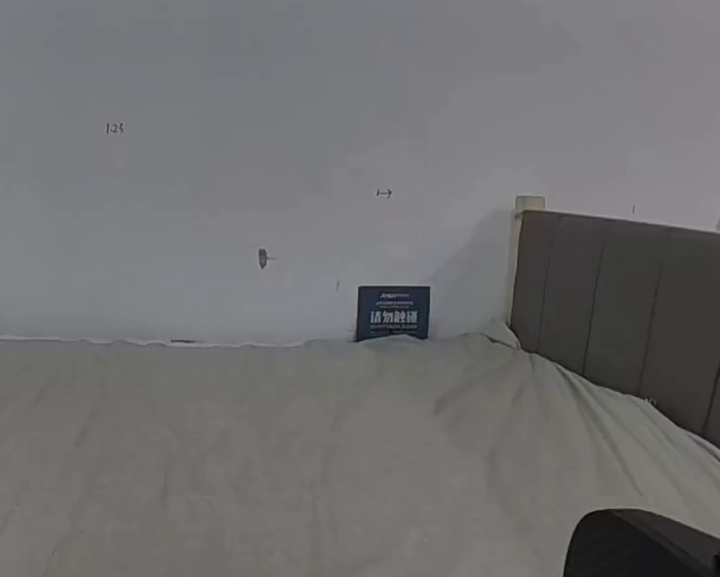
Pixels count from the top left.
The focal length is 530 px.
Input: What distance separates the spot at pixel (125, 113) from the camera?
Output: About 1.025 m
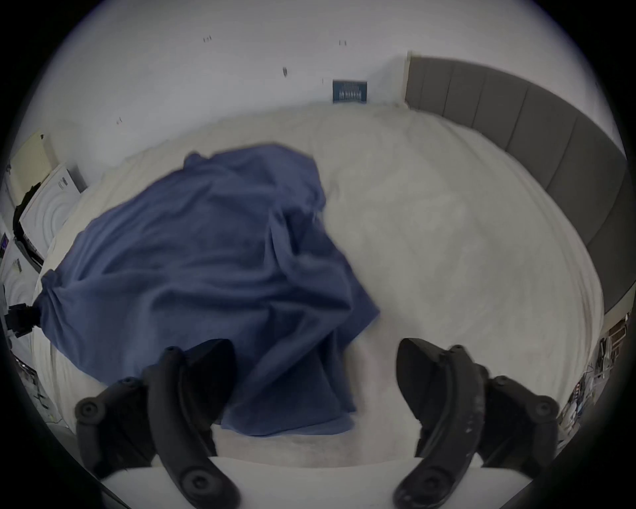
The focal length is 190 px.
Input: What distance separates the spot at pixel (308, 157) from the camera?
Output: About 0.251 m
